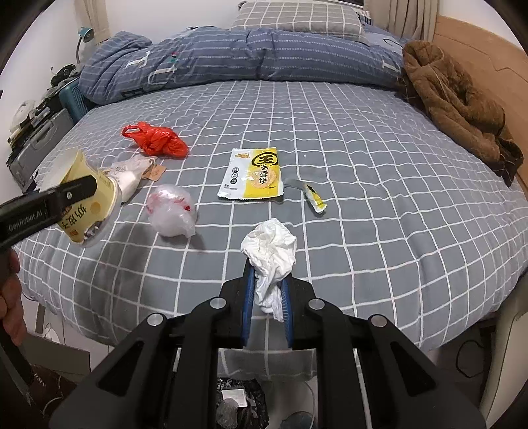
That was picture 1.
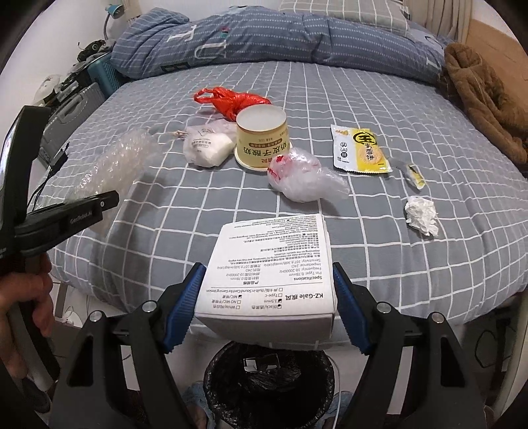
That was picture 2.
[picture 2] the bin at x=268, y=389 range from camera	480 mm
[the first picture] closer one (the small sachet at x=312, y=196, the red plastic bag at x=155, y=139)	the small sachet
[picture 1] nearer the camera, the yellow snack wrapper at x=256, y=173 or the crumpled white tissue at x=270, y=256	the crumpled white tissue
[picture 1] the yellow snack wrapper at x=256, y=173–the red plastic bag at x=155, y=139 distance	202 mm
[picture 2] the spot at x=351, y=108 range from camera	379 mm
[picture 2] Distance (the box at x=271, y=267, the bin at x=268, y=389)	660 mm
